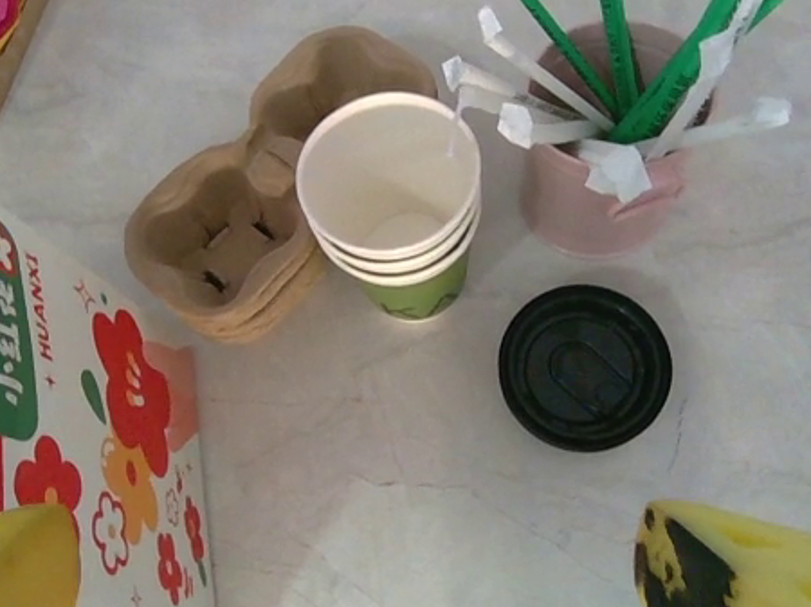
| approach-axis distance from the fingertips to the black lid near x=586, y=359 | 10.7 inches |
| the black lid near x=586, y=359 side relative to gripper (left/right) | right |
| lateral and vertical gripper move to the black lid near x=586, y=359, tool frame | 5.3 inches to the right; 5.9 inches down |
